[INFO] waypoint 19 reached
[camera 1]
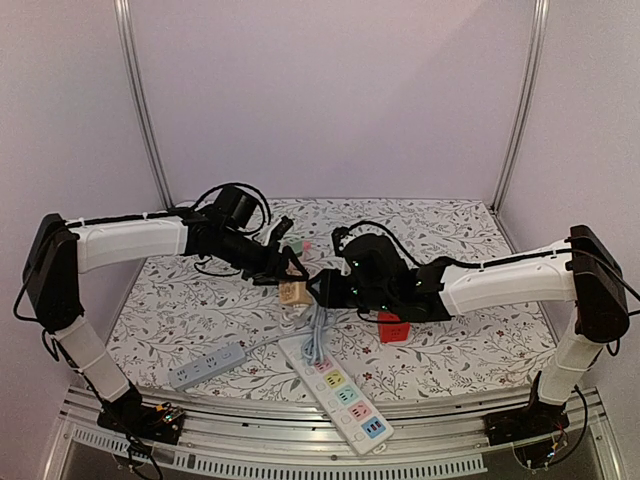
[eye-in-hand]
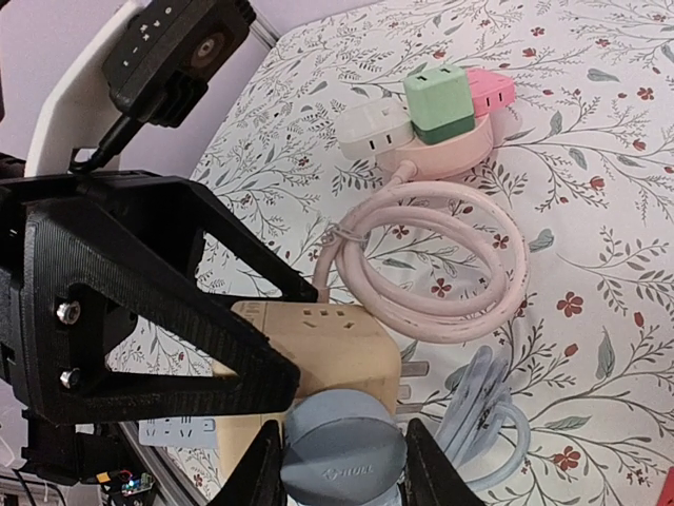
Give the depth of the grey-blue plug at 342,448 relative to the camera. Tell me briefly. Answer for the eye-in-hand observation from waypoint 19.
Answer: 79 millimetres from the camera.
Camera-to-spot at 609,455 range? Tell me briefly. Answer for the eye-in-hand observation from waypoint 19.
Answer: About 143 millimetres.
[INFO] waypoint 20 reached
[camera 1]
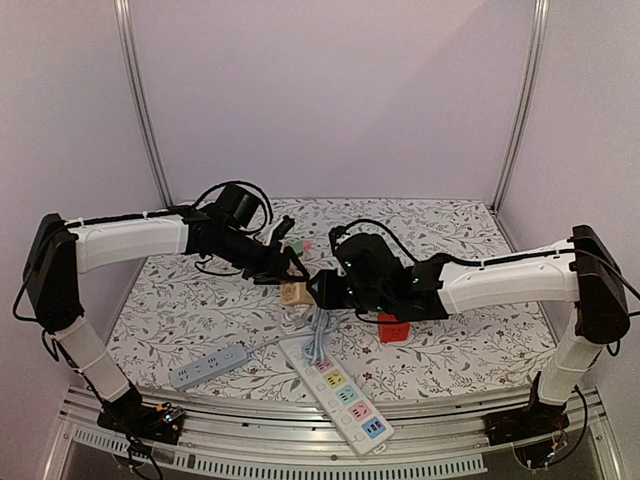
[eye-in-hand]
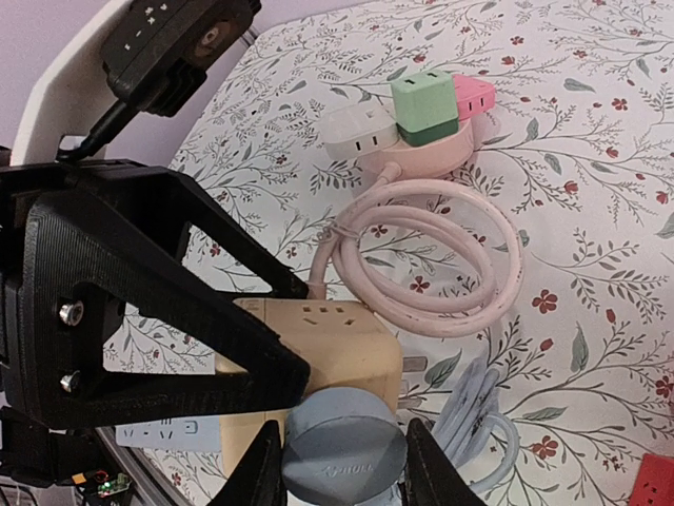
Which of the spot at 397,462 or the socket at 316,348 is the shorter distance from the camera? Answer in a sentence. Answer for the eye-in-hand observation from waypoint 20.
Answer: The spot at 397,462 is in front.
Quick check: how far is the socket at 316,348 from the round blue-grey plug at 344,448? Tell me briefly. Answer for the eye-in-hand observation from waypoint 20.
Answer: Somewhere around 31 millimetres.
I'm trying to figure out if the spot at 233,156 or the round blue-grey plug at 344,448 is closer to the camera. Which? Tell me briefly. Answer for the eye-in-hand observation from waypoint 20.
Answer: Closer: the round blue-grey plug at 344,448
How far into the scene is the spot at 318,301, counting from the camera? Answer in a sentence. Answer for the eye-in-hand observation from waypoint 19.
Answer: That's 154 millimetres.
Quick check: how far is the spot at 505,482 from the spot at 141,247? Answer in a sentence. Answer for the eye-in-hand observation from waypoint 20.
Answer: It's about 231 millimetres.
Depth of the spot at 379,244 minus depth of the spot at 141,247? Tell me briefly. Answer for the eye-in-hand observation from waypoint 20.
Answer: By about 218 millimetres.
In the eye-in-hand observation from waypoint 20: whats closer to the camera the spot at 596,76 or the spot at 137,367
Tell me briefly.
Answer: Looks like the spot at 596,76.
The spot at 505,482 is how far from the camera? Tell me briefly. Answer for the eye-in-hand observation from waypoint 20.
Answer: Somewhere near 175 millimetres.
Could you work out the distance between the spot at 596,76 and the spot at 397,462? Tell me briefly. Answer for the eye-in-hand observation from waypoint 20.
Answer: approx 368 millimetres
